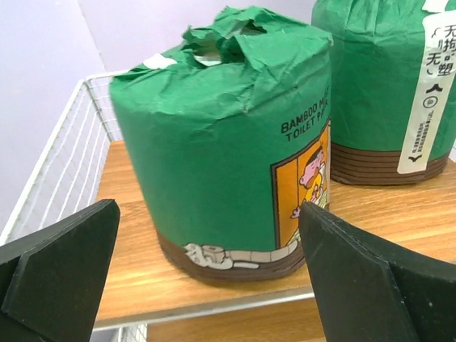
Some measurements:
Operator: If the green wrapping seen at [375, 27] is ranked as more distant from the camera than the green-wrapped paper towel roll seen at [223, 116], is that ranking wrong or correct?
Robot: Correct
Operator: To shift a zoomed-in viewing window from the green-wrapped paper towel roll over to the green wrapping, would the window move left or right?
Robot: Right
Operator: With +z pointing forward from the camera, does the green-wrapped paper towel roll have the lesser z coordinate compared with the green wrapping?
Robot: Yes
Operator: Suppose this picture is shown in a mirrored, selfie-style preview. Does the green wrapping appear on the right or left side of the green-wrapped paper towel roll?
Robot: Left
